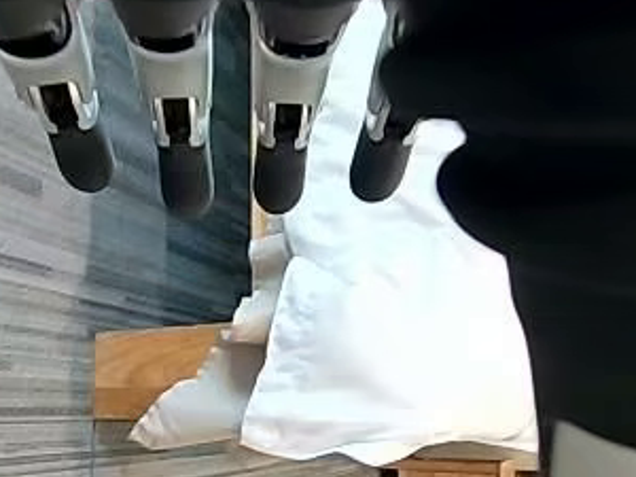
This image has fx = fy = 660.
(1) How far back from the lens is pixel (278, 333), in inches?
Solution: 30
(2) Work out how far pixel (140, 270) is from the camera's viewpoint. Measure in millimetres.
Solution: 1019
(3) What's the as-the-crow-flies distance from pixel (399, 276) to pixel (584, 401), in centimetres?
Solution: 68
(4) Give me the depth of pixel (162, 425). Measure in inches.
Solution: 31
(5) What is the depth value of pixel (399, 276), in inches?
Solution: 30
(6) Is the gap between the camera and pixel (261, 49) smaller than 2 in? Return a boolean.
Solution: False
